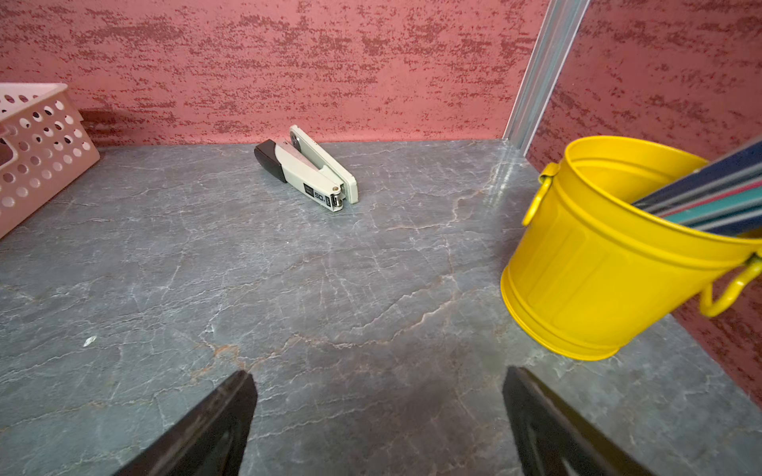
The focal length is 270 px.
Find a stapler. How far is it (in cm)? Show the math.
Position in the image: (303, 166)
Endpoints: (294, 187), (326, 152)
Size in pixels = sqrt((326 - 294)^2 + (187 - 152)^2) = 47 px
True size: about 5.2 cm
Distance = focal length * true size / size in pixels = 270 * 5.2 / 47 = 29.9 cm
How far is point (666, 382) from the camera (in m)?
0.182
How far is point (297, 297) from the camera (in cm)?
21.9
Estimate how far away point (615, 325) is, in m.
0.162
